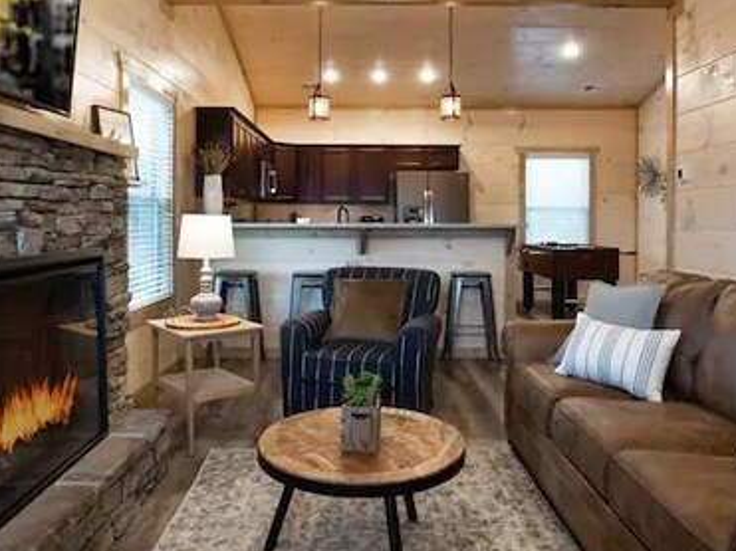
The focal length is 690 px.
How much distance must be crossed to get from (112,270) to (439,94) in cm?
607

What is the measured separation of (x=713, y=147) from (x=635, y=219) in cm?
539

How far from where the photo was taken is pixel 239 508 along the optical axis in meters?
2.86

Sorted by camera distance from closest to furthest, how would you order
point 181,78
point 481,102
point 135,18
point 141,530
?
1. point 141,530
2. point 135,18
3. point 181,78
4. point 481,102

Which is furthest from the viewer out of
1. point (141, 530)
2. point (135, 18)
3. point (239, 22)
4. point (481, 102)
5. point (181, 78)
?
point (481, 102)

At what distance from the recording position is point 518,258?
26.1 ft

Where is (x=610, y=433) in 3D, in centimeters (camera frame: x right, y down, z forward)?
(80, 52, 233)

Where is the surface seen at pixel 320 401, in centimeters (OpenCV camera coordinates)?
(-26, 67, 376)

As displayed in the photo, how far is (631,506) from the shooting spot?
1981 mm

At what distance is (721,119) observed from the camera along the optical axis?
3.73m

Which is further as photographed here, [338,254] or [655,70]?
[655,70]

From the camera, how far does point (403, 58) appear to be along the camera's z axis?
741 cm

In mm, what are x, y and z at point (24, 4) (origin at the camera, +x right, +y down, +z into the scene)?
(-1236, -976, 2419)

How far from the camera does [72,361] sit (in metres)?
2.71

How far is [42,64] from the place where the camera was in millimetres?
2631

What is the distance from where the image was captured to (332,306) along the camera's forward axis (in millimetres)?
4374

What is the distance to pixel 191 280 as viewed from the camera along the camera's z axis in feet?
18.3

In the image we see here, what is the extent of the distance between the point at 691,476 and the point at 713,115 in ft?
8.57

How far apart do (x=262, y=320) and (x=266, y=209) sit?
3.53 m

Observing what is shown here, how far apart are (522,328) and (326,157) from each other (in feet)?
18.8

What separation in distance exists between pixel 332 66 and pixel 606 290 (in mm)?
5153

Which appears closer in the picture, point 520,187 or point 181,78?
point 181,78
